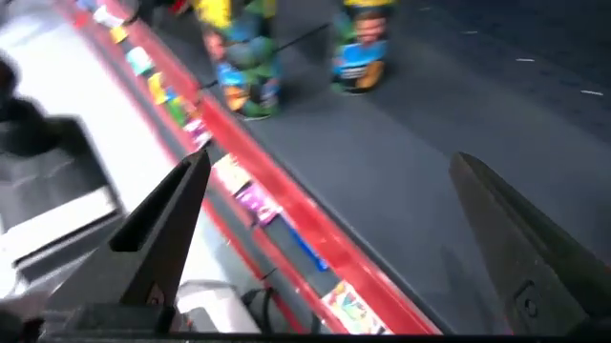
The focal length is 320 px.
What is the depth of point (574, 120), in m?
0.364
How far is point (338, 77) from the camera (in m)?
0.376
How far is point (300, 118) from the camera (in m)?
0.374
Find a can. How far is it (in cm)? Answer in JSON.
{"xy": [359, 34], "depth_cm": 31.9}
